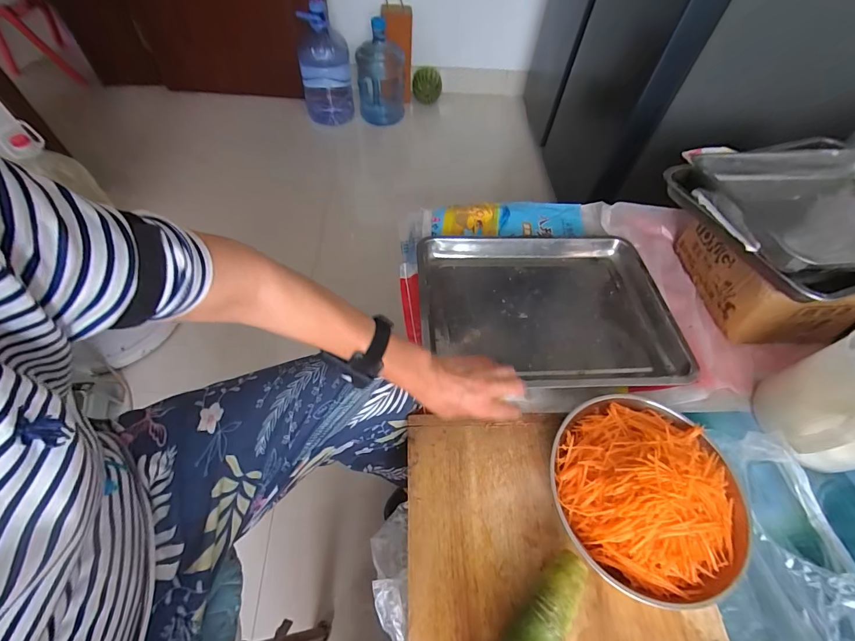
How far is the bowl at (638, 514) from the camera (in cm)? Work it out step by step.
Opposite edges: (650, 401), (650, 605)
Physical span ≈ 26.3 cm
Apparent span = 605 − 401 = 204 px
Focal length ≈ 380 px
Depth = focal length × physical span / apparent span = 380 × 26.3 / 204 = 49.0 cm
